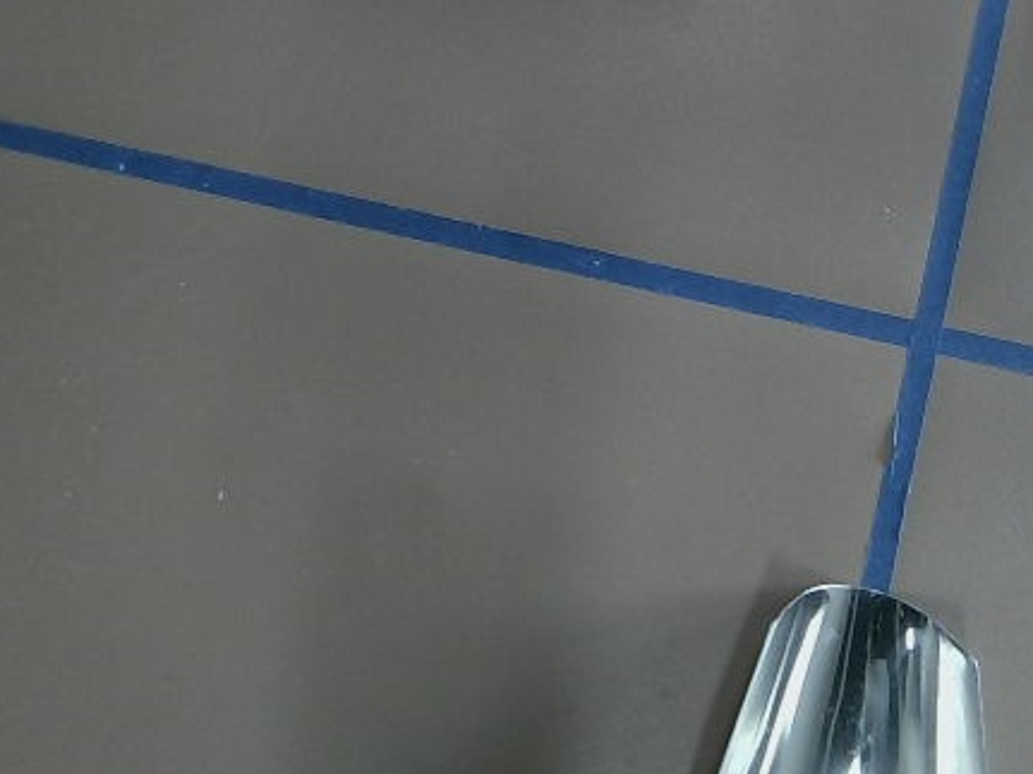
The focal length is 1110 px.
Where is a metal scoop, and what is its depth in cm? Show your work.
Position in the image: (854, 758)
Opposite edges: (734, 730), (981, 730)
Apparent size = 981 − 734 = 247 px
True size ≈ 8.3 cm
Distance from the camera = focal length × true size / apparent size = 1110 × 8.3 / 247 = 37.3 cm
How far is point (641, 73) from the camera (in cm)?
39.8
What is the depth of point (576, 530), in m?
0.38
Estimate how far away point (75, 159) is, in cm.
38.9
